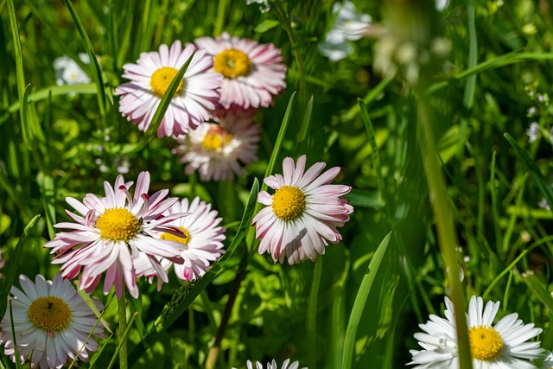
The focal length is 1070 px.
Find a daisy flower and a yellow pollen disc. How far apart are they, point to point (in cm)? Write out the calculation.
Daisy flower: at (115, 236), depth ~ 21.9 cm
Yellow pollen disc: at (117, 225), depth ~ 22.0 cm
Offset in the image plane ~ 0.2 cm
Depth offset = 22.0 - 21.9 = 0.1 cm
Total distance = sqrt(offset in the image plane**2 + depth offset**2) = sqrt(0.2**2 + 0.1**2) = 0.2 cm
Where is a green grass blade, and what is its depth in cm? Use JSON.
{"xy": [160, 111], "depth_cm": 25.3}
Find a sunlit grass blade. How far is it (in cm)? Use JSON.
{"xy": [372, 146], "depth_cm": 26.0}
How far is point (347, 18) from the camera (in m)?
0.355
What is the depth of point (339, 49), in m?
0.338
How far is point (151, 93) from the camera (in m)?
0.269
